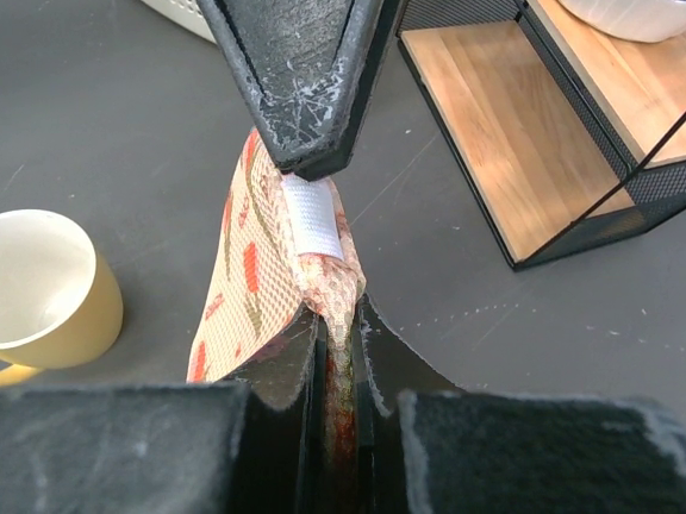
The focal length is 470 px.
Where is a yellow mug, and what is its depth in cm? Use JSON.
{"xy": [47, 290], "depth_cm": 31.6}
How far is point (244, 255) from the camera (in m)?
0.193
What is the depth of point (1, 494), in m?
0.029
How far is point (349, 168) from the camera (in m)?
0.440
